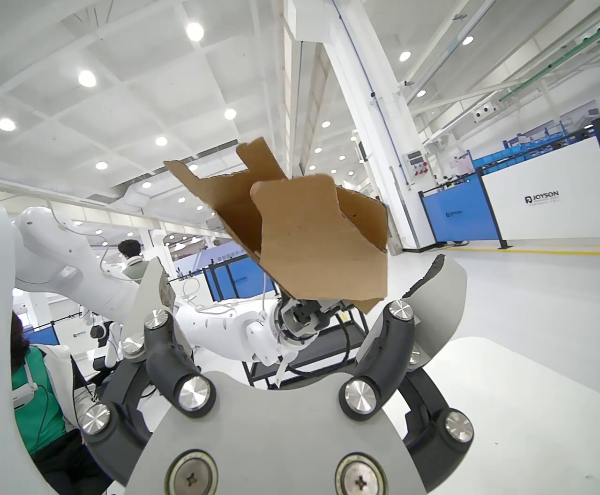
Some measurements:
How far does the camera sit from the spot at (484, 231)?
It's roughly 2.88 meters from the lens.
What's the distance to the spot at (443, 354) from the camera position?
That's 0.52 meters.
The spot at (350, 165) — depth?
Maybe 5.71 meters.
